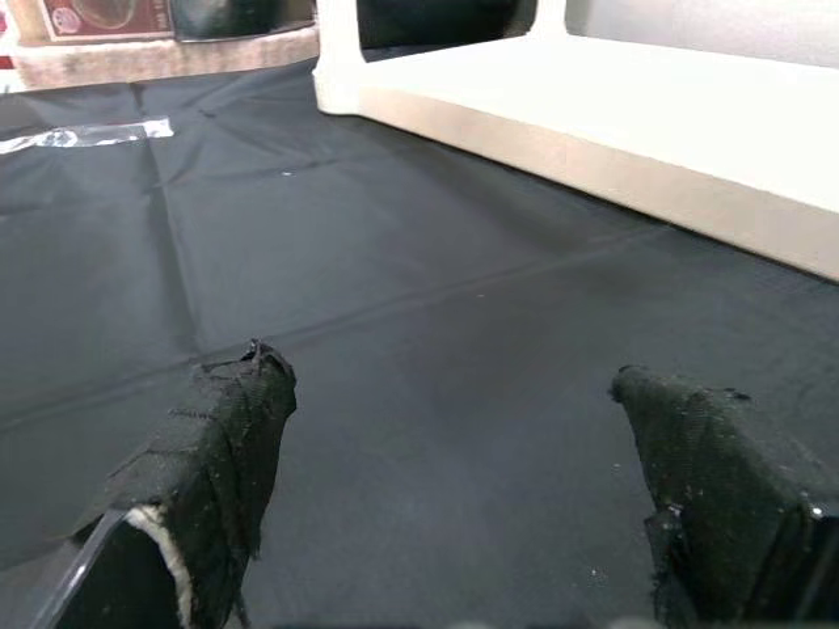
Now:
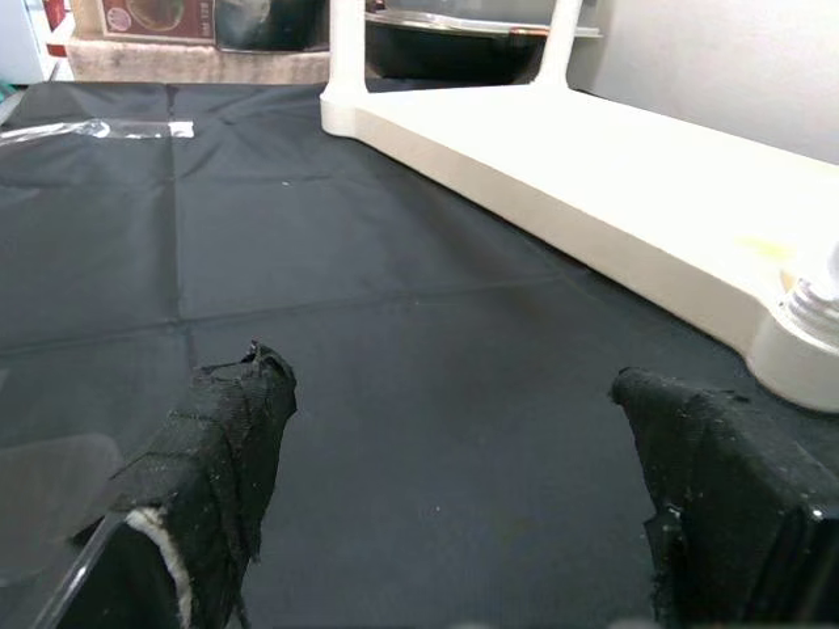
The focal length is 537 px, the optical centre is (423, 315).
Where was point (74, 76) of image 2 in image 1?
[25, 88]
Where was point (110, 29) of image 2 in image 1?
[58, 32]
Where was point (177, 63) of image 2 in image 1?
[137, 61]
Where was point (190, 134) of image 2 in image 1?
[169, 133]
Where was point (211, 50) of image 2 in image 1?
[171, 43]
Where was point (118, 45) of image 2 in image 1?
[70, 49]
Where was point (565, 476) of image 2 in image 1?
hidden
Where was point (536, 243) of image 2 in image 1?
[592, 204]
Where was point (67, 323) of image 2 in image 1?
[66, 375]
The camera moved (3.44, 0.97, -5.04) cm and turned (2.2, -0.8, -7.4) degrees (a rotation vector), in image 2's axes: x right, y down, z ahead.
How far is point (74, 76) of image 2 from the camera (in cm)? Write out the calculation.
Match in image 1: (25, 88)
Lens distortion: small
Corrected for the turn = (25, 88) rotated by (-2.2, 0.8, 7.4) degrees = (73, 67)
Disparity in y = 67 − 76 = -9 px, too small to triangulate
Estimated depth ≈ 89.6 cm
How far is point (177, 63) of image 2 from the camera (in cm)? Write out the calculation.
Match in image 1: (137, 61)
Lens distortion: small
Corrected for the turn = (137, 61) rotated by (-2.2, 0.8, 7.4) degrees = (184, 54)
Disparity in y = 54 − 63 = -9 px, too small to triangulate
Estimated depth ≈ 94.6 cm
